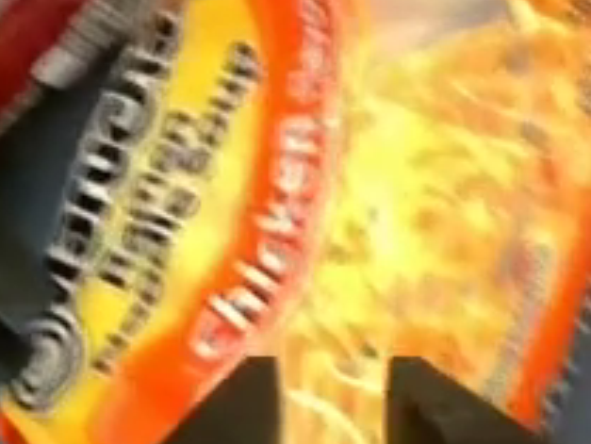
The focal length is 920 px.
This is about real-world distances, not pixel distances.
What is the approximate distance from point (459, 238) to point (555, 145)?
20mm

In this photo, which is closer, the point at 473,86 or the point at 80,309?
the point at 473,86

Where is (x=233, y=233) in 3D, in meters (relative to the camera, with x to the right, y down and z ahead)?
(-0.011, 0.002, 0.164)

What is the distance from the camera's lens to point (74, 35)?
218 mm

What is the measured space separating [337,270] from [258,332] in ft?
0.06

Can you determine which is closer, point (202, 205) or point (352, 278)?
point (352, 278)

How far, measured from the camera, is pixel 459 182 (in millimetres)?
143

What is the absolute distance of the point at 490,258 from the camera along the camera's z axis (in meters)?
0.14

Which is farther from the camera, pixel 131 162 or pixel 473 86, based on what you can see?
pixel 131 162

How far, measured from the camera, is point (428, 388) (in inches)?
3.72

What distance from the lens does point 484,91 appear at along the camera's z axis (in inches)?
5.63

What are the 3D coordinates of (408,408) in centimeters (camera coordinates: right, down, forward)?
(1.1, 1.9, 9.2)

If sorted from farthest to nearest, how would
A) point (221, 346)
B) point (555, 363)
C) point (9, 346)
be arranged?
1. point (9, 346)
2. point (221, 346)
3. point (555, 363)

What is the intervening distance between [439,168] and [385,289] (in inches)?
0.81

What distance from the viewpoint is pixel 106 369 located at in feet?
0.56

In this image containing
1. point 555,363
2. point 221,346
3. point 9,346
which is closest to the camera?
point 555,363

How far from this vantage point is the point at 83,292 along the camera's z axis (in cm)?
18.2

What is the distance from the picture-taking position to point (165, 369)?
0.16 meters

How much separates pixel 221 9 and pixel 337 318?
0.07m

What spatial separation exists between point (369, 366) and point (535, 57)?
5.3 cm

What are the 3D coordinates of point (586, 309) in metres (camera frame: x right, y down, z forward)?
(0.043, 0.013, 0.138)

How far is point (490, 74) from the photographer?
143 mm

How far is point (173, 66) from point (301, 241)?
5.4 cm
